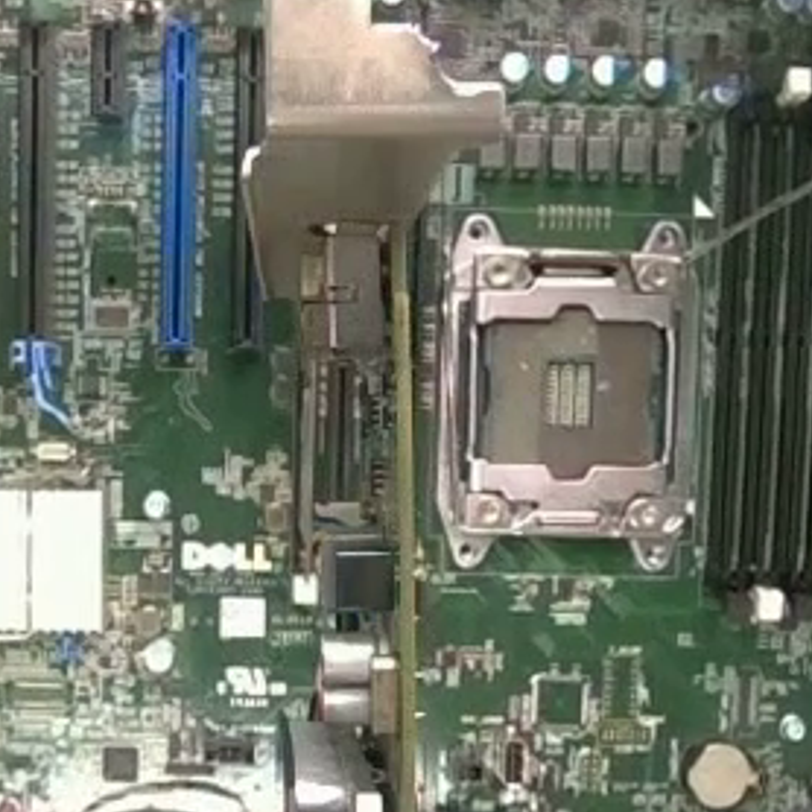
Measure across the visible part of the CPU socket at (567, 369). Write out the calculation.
True size ≈ 8.3 cm
Opposite edges: (563, 536), (571, 253)
Size in pixels = sqrt((571 - 563)^2 + (536 - 253)^2) = 283 px
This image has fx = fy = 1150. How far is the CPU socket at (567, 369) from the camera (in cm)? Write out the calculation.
Depth = focal length * true size / size in pixels = 1150 * 8.3 / 283 = 33.7 cm
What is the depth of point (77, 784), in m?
0.346
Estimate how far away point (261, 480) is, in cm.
34.0
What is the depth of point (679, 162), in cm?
33.1
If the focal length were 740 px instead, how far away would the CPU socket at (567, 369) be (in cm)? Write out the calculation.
Depth = focal length * true size / size in pixels = 740 * 8.3 / 283 = 21.7 cm
